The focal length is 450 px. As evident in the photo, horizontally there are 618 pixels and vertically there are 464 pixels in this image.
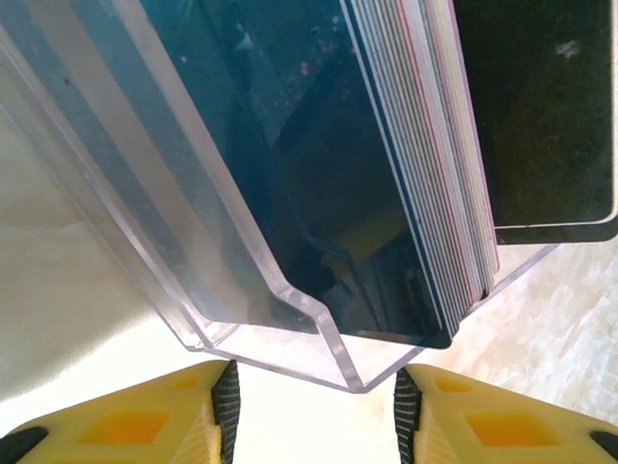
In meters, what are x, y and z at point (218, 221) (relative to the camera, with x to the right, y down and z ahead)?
(-0.015, -0.002, 0.074)

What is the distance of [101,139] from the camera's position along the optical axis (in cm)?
7.9

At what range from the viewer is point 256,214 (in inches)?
2.73

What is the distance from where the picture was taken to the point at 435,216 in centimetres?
6.3

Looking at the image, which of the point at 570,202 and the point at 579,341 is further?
the point at 579,341

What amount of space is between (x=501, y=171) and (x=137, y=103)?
0.060 m

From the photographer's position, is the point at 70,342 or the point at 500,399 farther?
the point at 70,342

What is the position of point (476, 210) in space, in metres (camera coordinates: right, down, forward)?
(0.026, -0.003, 0.069)

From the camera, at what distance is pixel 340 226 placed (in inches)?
2.55

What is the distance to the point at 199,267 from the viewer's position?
87 mm

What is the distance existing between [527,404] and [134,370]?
83 mm

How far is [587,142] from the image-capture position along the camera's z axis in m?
0.069

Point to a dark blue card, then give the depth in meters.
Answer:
(275, 147), 0.060 meters

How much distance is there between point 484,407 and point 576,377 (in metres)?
0.270

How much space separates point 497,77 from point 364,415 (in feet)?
0.435

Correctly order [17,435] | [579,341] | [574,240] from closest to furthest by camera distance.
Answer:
1. [17,435]
2. [574,240]
3. [579,341]

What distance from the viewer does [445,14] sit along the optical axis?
0.180 ft

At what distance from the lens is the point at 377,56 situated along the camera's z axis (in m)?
0.049

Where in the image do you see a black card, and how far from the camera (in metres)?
(541, 89), 0.066 metres
